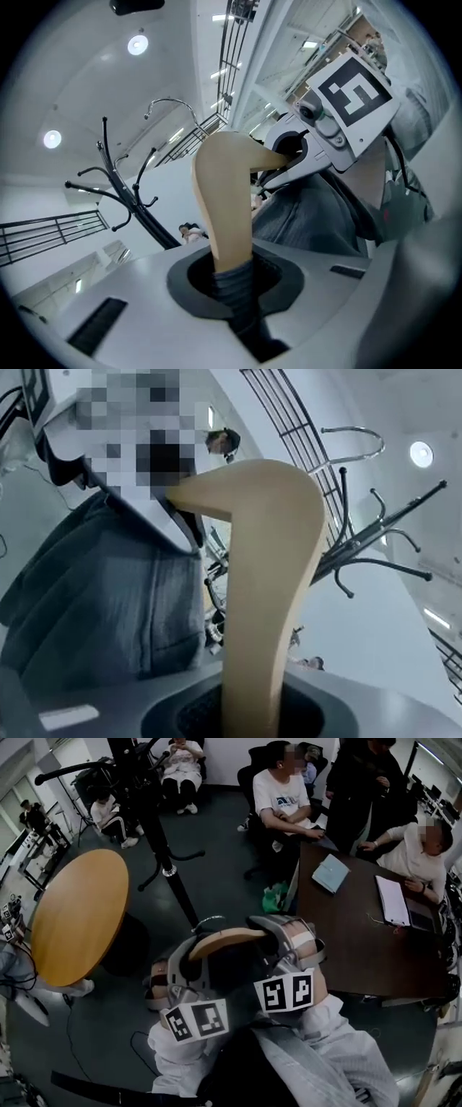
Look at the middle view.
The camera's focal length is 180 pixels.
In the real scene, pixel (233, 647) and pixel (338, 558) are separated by 44.9 centimeters, point to point.
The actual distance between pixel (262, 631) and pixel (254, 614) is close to 0.8 centimeters.
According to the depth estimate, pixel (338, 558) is 41.6 centimeters from the camera.
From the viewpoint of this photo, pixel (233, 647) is 7.0 centimeters away.
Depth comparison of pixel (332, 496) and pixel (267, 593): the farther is pixel (332, 496).
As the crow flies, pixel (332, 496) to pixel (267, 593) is 417.8 centimeters.
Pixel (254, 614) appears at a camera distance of 7.3 centimeters.
